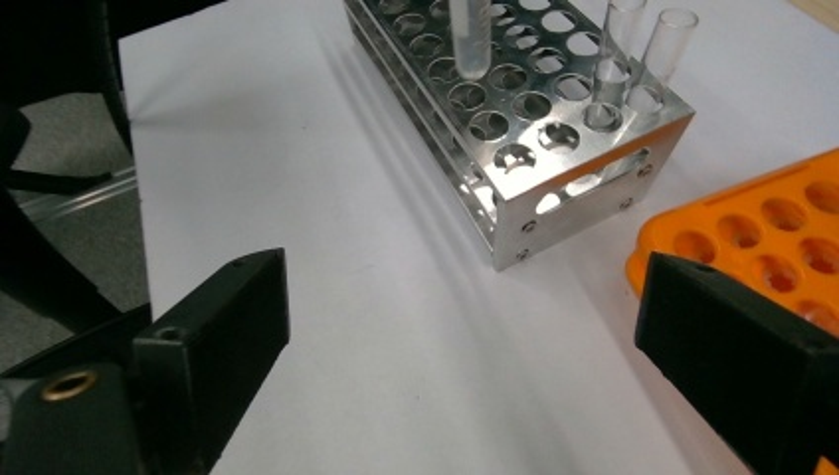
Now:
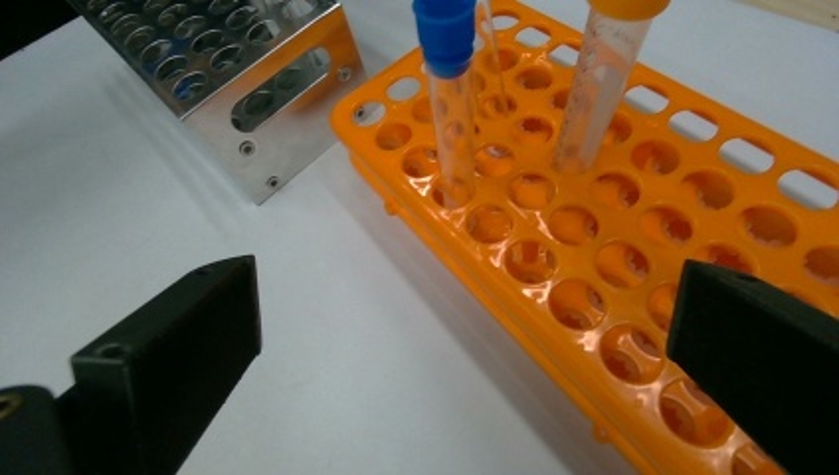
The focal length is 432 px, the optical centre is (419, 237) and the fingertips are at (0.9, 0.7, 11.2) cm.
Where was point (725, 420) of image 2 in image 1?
out of view
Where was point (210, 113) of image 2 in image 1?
[529, 198]
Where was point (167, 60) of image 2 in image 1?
[483, 113]
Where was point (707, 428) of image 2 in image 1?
out of view
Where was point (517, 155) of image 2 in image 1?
out of view
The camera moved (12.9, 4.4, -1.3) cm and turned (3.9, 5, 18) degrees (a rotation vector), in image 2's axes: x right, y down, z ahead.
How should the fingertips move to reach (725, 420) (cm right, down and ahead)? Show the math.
Same point in image 1: out of view, so can't triangulate
Depth by eye: about 12.4 cm
Right of the camera = (x - centre x) * depth / focal length = (725 - 419) * 12.4 / 432 = 8.8 cm
Down from the camera = (y - centre y) * depth / focal length = (420 - 237) * 12.4 / 432 = 5.3 cm
From the fingertips = (right, down, depth) - fingertips = (8.8, 5.3, 12.4) - (0.9, 0.7, 11.2) = (7.9, 4.6, 1.2) cm
Between the fingers? no
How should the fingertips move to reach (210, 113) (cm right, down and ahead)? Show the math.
Same point in image 1: (529, 198)
Lens distortion: small
Without the rotation = (529, 198) rotated by (-3.9, -5, -18) degrees = (477, 202)
Disparity in x = 477 - 210 = 267 px
Pixels from centre = 477 - 419 = 58 px
Depth = (focal length * move right - pixels from centre * move ahead) / disparity = (432 * 12.9 - 58 * (-1.3)) / 267 = (5572.8 - (-75.4)) / 267 = 5648.2 / 267 = 21.2 cm
Right of the camera = (x - centre x) * depth / focal length = (210 - 419) * 21.2 / 432 = -10.3 cm
Down from the camera = (y - centre y) * depth / focal length = (113 - 237) * 21.2 / 432 = -6.1 cm
From the fingertips = (right, down, depth) - fingertips = (-10.3, -6.1, 21.2) - (0.9, 0.7, 11.2) = (-11.2, -6.8, 10.0) cm
Between the fingers? no
